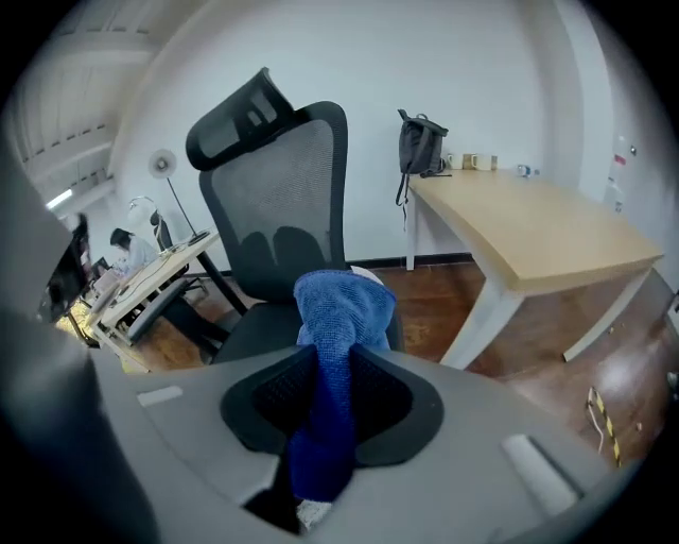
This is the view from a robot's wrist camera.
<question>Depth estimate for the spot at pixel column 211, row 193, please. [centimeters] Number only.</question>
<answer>34.8</answer>
